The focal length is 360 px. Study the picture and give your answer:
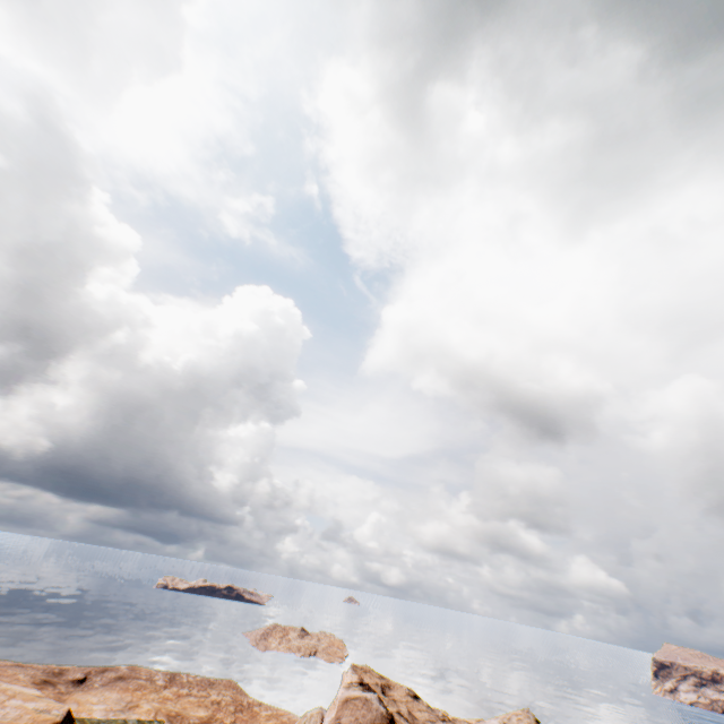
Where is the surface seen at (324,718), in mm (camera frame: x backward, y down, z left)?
(-35531, 35032, 3720)

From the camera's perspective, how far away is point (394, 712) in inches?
1506

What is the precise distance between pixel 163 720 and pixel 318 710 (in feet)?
46.9

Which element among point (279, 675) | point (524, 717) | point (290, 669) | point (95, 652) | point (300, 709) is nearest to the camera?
point (524, 717)

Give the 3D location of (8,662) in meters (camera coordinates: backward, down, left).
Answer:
(-32.00, 26.55, 31.25)

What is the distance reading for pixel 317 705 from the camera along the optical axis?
61.8 meters

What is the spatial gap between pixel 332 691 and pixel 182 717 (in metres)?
48.3

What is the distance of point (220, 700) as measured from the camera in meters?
38.4

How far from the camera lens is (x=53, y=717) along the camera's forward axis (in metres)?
23.8

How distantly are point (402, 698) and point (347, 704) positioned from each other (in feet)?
59.6

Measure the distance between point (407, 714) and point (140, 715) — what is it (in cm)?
2681

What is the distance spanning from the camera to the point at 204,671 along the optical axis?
67.1 m

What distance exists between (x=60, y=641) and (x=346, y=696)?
2594 inches

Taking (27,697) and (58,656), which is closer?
(27,697)

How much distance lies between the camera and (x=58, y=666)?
34469 mm

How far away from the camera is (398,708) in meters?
40.1

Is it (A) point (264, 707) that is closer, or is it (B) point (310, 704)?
(A) point (264, 707)

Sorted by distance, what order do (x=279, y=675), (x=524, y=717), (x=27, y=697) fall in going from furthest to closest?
(x=279, y=675) → (x=524, y=717) → (x=27, y=697)

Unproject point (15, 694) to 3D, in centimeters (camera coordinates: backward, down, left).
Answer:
(-2564, 2352, 2456)

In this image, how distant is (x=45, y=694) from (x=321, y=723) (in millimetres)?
24048

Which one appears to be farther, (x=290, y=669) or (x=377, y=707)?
(x=290, y=669)

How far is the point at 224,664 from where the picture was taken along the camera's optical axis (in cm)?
7281

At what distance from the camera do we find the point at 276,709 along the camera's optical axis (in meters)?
40.3
